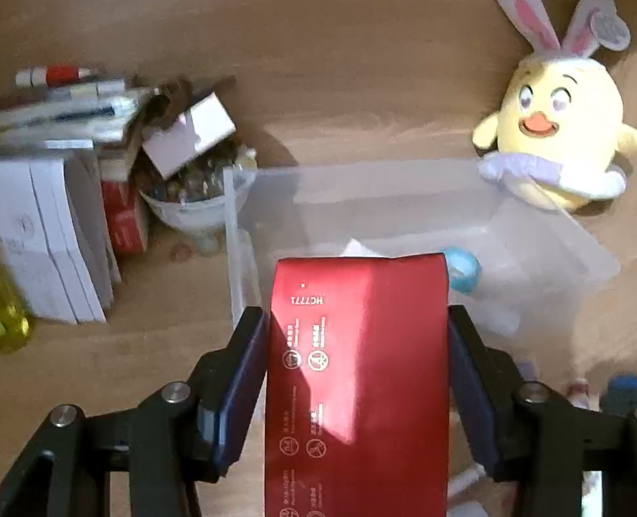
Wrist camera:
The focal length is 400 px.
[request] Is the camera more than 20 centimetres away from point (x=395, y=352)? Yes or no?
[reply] no
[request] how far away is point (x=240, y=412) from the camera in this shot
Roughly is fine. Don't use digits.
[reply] nine centimetres
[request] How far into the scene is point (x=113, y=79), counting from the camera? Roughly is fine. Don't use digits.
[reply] twenty-nine centimetres
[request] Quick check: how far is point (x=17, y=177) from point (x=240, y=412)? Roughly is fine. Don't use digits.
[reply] twenty-one centimetres
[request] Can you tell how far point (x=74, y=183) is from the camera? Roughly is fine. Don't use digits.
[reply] twenty-one centimetres
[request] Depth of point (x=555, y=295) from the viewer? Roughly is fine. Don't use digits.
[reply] twenty-two centimetres
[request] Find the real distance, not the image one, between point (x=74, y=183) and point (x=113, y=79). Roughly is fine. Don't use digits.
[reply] thirteen centimetres
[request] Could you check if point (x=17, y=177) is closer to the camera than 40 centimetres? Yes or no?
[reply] yes
